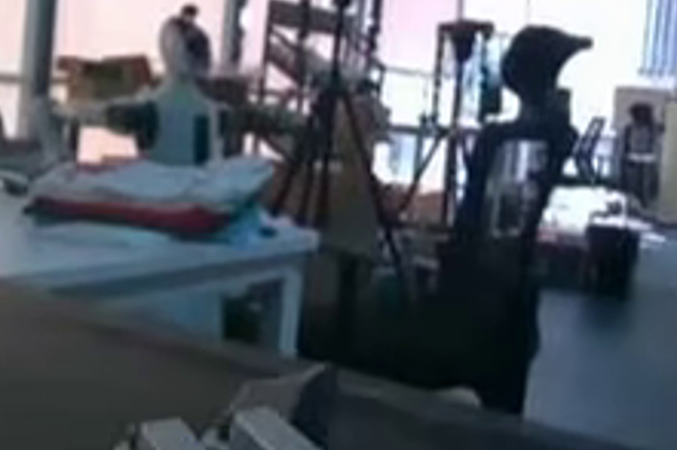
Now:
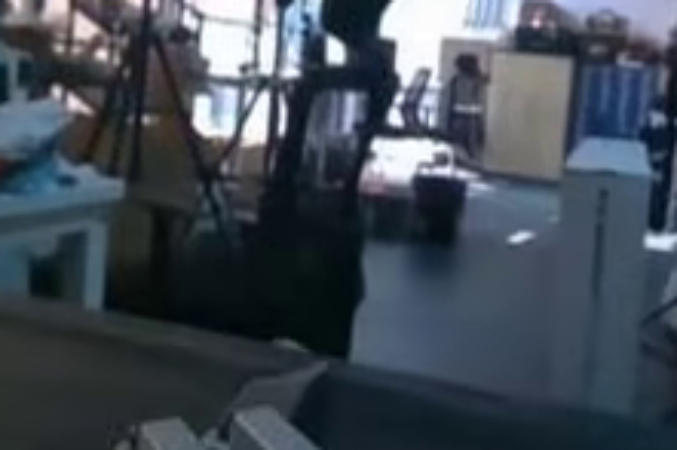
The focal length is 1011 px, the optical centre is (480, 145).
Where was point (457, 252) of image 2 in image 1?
[631, 304]
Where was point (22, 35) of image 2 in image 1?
[220, 86]
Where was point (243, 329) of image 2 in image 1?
[423, 376]
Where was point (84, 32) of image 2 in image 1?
[276, 83]
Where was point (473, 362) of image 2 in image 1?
[647, 418]
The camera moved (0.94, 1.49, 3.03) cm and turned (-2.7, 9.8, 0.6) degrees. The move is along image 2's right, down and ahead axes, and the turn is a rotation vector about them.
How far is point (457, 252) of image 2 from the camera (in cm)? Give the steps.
In image 1: (631, 304)
Lens distortion: small
With the camera's turn undone = (631, 304) rotated by (2.7, -9.8, -0.6) degrees = (458, 253)
Disparity in x = 458 - 457 = 1 px, too small to triangulate
Depth by eye: about 522.3 cm
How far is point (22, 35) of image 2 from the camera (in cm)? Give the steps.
In image 1: (220, 86)
Lens distortion: small
With the camera's turn undone = (220, 86) rotated by (2.7, -9.8, -0.6) degrees = (23, 37)
Disparity in y = 37 - 35 = 2 px, too small to triangulate
Depth by eye: about 486.2 cm
